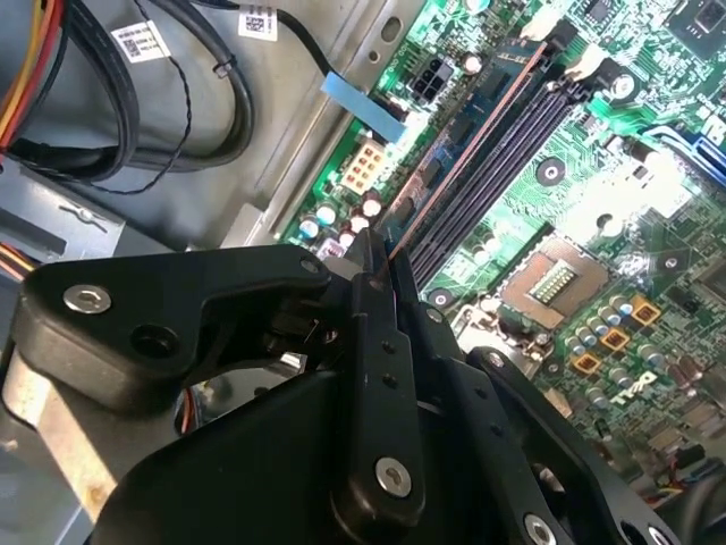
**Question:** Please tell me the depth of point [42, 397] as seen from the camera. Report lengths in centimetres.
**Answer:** Somewhere near 6.6 cm.

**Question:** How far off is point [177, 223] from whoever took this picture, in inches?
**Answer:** The depth is 8.6 in.

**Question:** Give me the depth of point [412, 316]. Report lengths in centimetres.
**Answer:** It's about 12.3 cm away.

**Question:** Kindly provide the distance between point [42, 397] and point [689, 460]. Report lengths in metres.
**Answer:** It's about 0.286 m.

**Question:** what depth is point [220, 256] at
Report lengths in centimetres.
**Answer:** About 9.6 cm from the camera.

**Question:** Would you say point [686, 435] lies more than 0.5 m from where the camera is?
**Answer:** no

